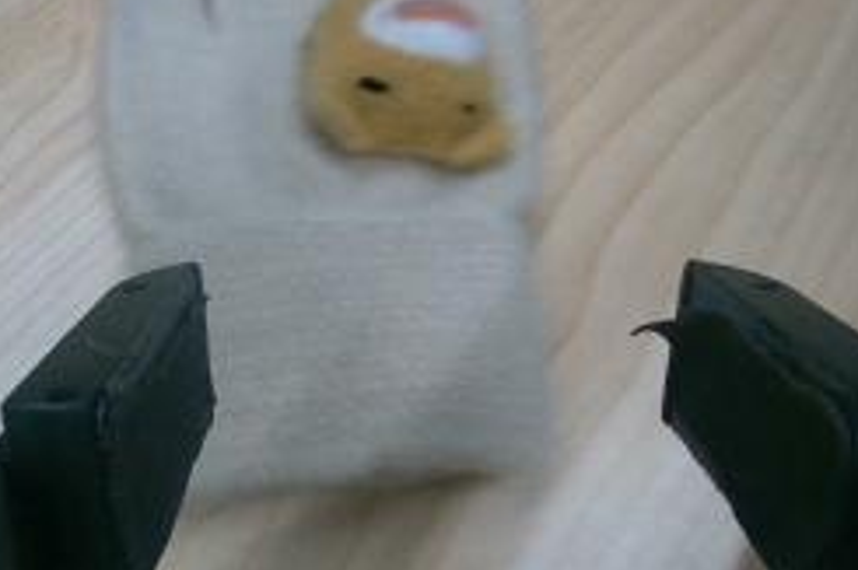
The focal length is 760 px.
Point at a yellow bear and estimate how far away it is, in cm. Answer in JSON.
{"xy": [400, 85], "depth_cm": 14.4}
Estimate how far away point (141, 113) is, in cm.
15.1
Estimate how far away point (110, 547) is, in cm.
7.2
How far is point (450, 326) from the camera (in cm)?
13.7
